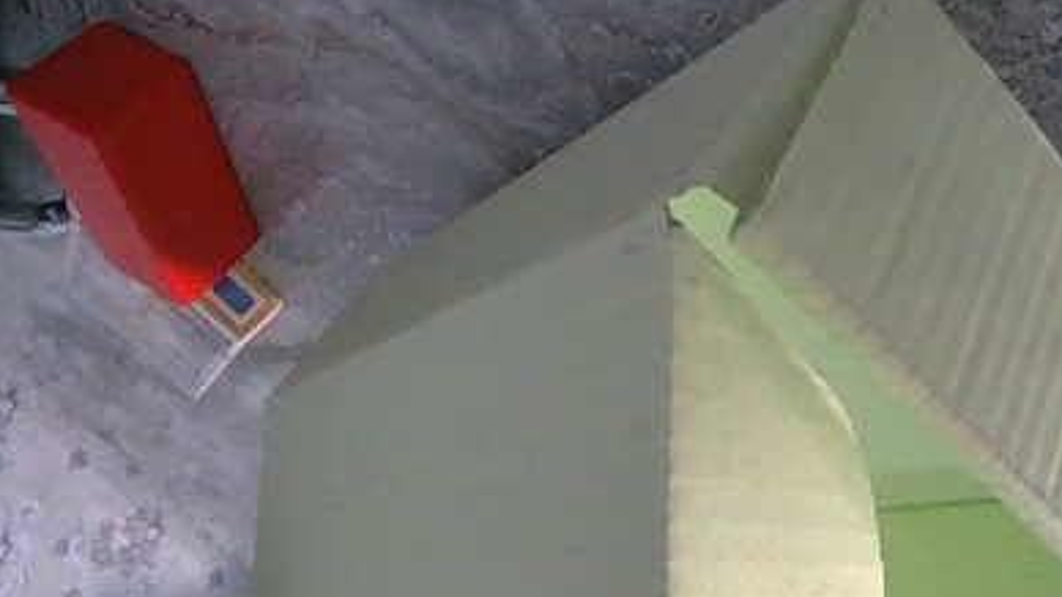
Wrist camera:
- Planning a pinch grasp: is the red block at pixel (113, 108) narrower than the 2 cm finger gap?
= no
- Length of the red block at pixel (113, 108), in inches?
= 2.5
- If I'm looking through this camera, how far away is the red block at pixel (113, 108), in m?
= 0.234
